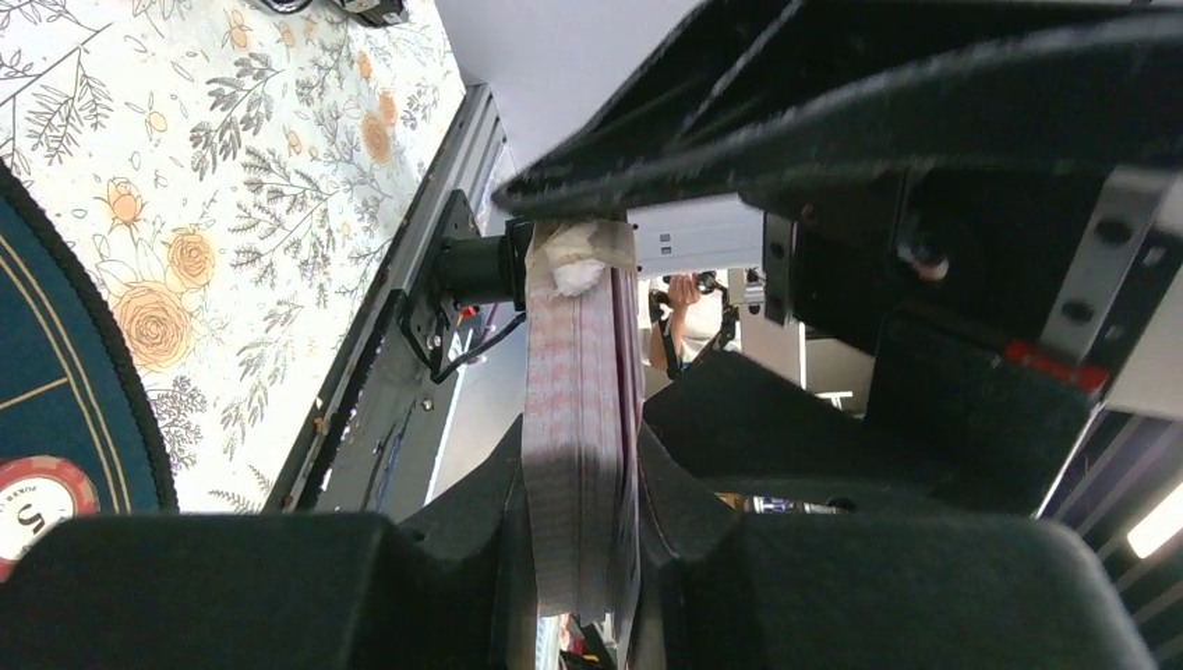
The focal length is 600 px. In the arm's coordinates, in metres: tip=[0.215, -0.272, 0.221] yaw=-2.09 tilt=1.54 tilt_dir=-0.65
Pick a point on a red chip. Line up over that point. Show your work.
Red chip: at (46, 489)
Spot straight below the gripper: (585, 416)
Gap right in the picture ≈ 0.016 m (measured parallel to the ground, though from here the point appears left of the landing spot)
Gap up in the picture ≈ 0.000 m
Picture right, in the arm's axes = (cos(yaw), sin(yaw)) = (cos(-2.09), sin(-2.09)) = (-0.496, -0.868)
Picture up, in the arm's axes = (-sin(yaw), cos(yaw)) = (0.868, -0.496)
Move = gap right × picture right + gap up × picture up = 0.016 × (-0.496, -0.868) + 0.000 × (0.868, -0.496) = (-0.008, -0.014) m
New position = tip + move = (0.215, -0.272) + (-0.008, -0.014) = (0.207, -0.286) m
Distance to move = √((-0.008)² + (-0.014)²) = 0.016 m
Lined up already (within 0.02 m)? 0.016 < 0.02, so yes
